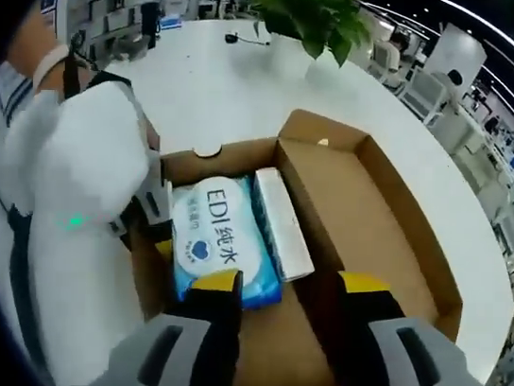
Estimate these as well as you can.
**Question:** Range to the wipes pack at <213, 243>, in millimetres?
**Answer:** Around 156 millimetres

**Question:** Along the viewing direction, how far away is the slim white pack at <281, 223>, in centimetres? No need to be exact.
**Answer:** Around 18 centimetres

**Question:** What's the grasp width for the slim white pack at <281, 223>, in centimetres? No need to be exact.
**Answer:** Around 3 centimetres

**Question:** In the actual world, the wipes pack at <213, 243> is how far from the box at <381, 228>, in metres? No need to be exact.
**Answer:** Around 0.18 metres

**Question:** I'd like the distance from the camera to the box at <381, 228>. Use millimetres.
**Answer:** Around 205 millimetres

